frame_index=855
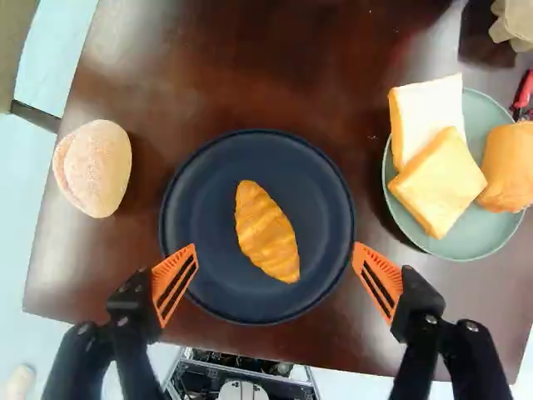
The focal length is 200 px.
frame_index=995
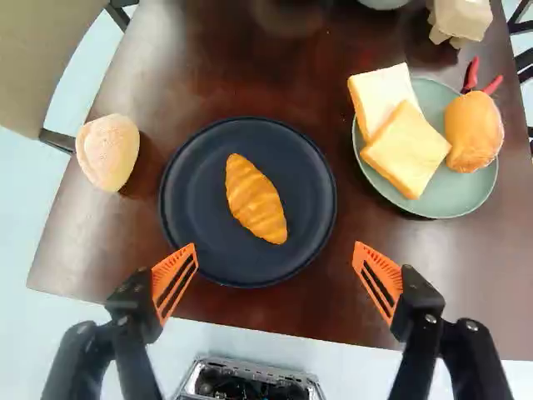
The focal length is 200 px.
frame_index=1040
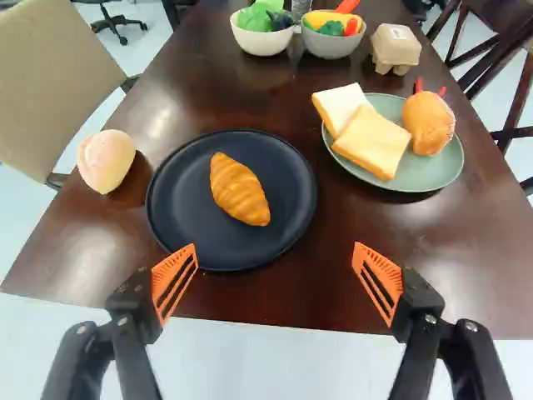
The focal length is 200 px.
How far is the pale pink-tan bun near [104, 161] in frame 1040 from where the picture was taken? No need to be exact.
The depth of the pale pink-tan bun near [104, 161] in frame 1040 is 0.29 m.

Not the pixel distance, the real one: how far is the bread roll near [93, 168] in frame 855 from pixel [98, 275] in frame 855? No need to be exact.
The Euclidean distance from the bread roll near [93, 168] in frame 855 to pixel [98, 275] in frame 855 measures 0.15 m.

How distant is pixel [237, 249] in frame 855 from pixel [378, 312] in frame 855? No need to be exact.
The Euclidean distance from pixel [378, 312] in frame 855 to pixel [237, 249] in frame 855 measures 0.23 m.

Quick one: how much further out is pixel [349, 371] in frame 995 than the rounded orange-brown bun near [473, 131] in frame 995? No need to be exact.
Along the depth axis, pixel [349, 371] in frame 995 lies beyond the rounded orange-brown bun near [473, 131] in frame 995 by 0.62 m.

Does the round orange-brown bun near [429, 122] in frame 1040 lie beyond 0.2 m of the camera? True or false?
True

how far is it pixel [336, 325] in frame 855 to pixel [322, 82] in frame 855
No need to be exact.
The real-world distance between pixel [336, 325] in frame 855 and pixel [322, 82] in frame 855 is approximately 0.35 m.

